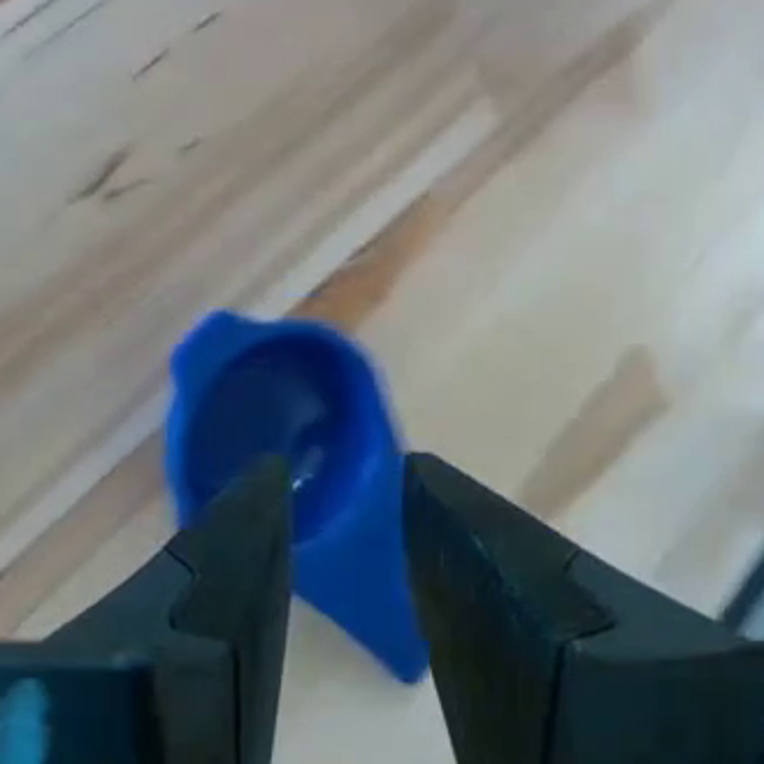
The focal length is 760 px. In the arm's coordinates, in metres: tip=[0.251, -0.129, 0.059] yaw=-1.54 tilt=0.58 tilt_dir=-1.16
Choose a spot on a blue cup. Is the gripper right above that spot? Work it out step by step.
Blue cup: at (277, 395)
Where the gripper would land: (195, 418)
Error right in the picture: about 0.024 m
Error up in the picture: about 0.001 m
Picture right, in the arm's axes = (cos(yaw), sin(yaw)) = (cos(-1.54), sin(-1.54)) = (0.031, -1.000)
Picture up, in the arm's axes = (-sin(yaw), cos(yaw)) = (1.000, 0.031)
Move = error right * picture right + error up * picture up = 0.024 * (0.031, -1.000) + 0.001 * (1.000, 0.031) = (0.002, -0.024) m
Target = tip + move = (0.251, -0.129) + (0.002, -0.024) = (0.253, -0.153) m
Length of the move = sqrt(0.002^2 + (-0.024)^2) = 0.024 m
Lined up (within 0.02 m)? 0.024 >= 0.02, so no
